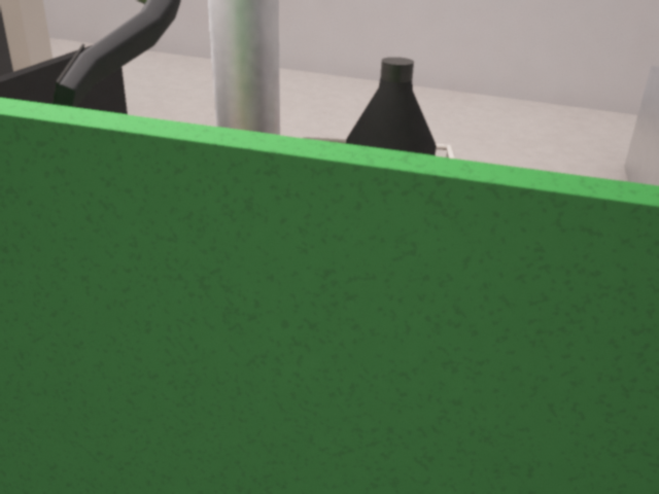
Between the surface at (540, 295) and the surface at (389, 459), the one that lies farther from the camera is the surface at (389, 459).
For the surface at (427, 218) versus the surface at (371, 106), closer to the camera is the surface at (427, 218).
Relative to the camera, the surface at (582, 429) sits at a depth of 11.1 inches.
The estimated depth of the surface at (216, 25) from the camera is 28.7 inches.
The surface at (326, 269) appears at a camera distance of 11.0 inches.
The distance separating the surface at (371, 106) and the surface at (389, 459) is roughly 14.7 inches.
